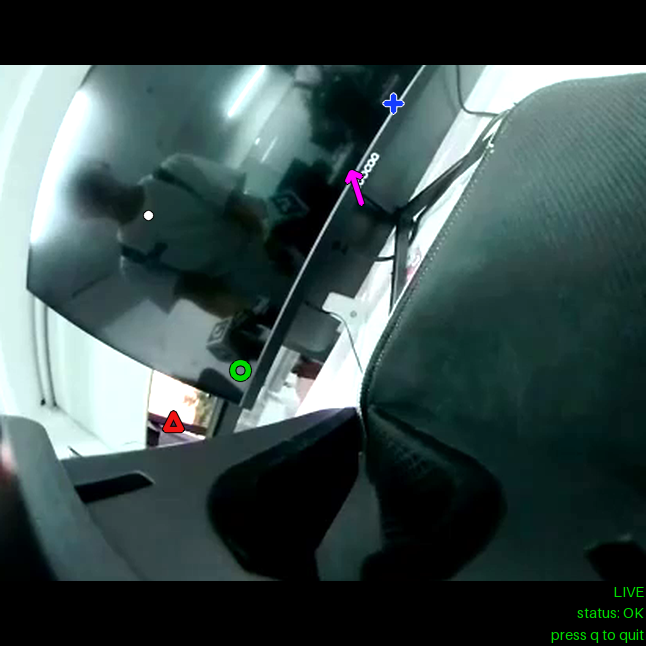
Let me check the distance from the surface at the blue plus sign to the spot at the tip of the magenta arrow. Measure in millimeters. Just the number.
90
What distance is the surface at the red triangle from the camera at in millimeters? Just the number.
1203
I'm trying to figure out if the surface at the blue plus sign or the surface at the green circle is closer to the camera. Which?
surface at the blue plus sign
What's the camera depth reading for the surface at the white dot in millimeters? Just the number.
204
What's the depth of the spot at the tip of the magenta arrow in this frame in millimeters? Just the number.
203
